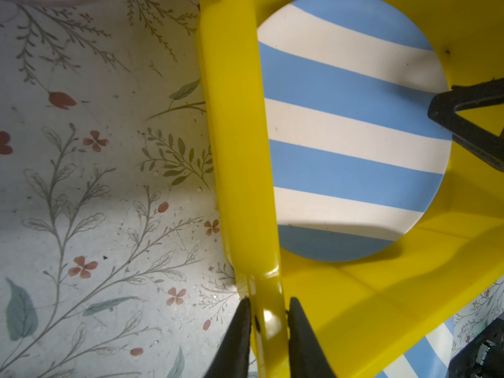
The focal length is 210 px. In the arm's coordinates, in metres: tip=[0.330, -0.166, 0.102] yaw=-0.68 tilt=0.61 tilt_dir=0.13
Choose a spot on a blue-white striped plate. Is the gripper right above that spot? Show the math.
Blue-white striped plate: pixel (353, 74)
Going straight down, the gripper lands at: (266, 311)
Gap right in the picture ≈ 0.098 m
Gap up in the picture ≈ 0.133 m
Picture right, in the arm's axes = (cos(yaw), sin(yaw)) = (cos(-0.68), sin(-0.68)) = (0.778, -0.629)
Picture up, in the arm's axes = (-sin(yaw), cos(yaw)) = (0.629, 0.778)
Move = gap right × picture right + gap up × picture up = 0.098 × (0.778, -0.629) + 0.133 × (0.629, 0.778) = (0.160, 0.042) m
Target = tip + move = (0.330, -0.166) + (0.160, 0.042) = (0.490, -0.124) m
Length of the move = √(0.160² + 0.042²) = 0.165 m
Lined up (within 0.02 m)? 0.165 ≥ 0.02, so no
